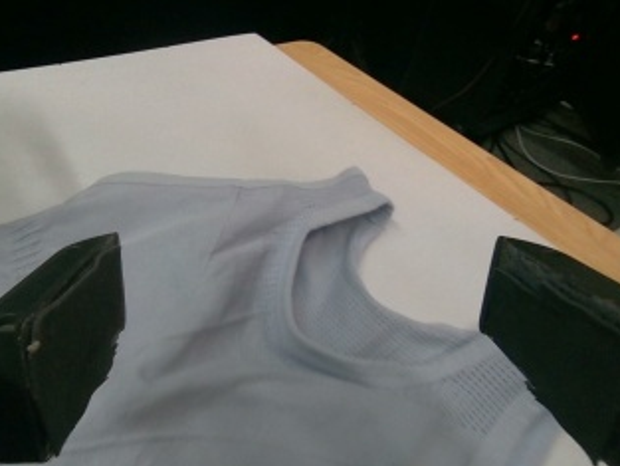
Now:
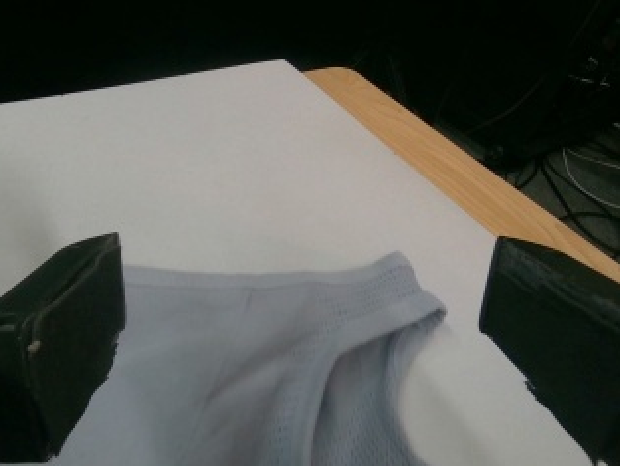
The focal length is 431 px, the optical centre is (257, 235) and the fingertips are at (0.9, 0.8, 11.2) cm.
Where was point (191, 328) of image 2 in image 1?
[195, 211]
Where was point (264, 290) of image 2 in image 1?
[249, 189]
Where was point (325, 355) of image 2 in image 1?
[300, 231]
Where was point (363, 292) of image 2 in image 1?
[327, 193]
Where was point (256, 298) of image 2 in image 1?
[244, 193]
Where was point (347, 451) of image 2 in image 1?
[320, 303]
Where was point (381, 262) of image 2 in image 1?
[342, 174]
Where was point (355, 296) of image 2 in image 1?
[321, 195]
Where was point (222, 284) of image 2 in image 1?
[217, 184]
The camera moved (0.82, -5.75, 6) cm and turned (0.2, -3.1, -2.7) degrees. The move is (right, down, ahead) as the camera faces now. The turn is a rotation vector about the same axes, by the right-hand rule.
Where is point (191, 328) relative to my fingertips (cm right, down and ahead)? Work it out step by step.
In image 1: (195, 211)
Lens distortion: small
Without the rotation = (195, 211) rotated by (-0.2, 3.1, 2.7) degrees = (220, 210)
Parallax in y = 210 - 328 = -118 px
Pixels from centre = 210 - 235 = -25 px
Depth = (focal length * move down - pixels from centre * move ahead) / parallax = (431 * (-5.75) - (-25) * 6) / (-118) = (-2478.25 - (-150)) / (-118) = -2328.25 / (-118) = 19.7 cm
Right of the camera = (x - centre x) * depth / focal length = (191 - 257) * 19.7 / 431 = -3.0 cm
Down from the camera = (y - centre y) * depth / focal length = (328 - 235) * 19.7 / 431 = 4.3 cm
Offset = (right, down, depth) - fingertips = (-3.0, 4.3, 19.7) - (0.9, 0.8, 11.2) = (-3.9, 3.5, 8.5) cm
Between the fingers? no
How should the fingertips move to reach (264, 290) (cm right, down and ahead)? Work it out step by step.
In image 1: (249, 189)
Lens distortion: small
Without the rotation = (249, 189) rotated by (-0.2, 3.1, 2.7) degrees = (274, 191)
Parallax in y = 191 - 290 = -99 px
Pixels from centre = 191 - 235 = -44 px
Depth = (focal length * move down - pixels from centre * move ahead) / parallax = (431 * (-5.75) - (-44) * 6) / (-99) = (-2478.25 - (-264)) / (-99) = -2214.25 / (-99) = 22.4 cm
Right of the camera = (x - centre x) * depth / focal length = (264 - 257) * 22.4 / 431 = 0.4 cm
Down from the camera = (y - centre y) * depth / focal length = (290 - 235) * 22.4 / 431 = 2.9 cm
Offset = (right, down, depth) - fingertips = (0.4, 2.9, 22.4) - (0.9, 0.8, 11.2) = (-0.5, 2.1, 11.2) cm
Between the fingers? no
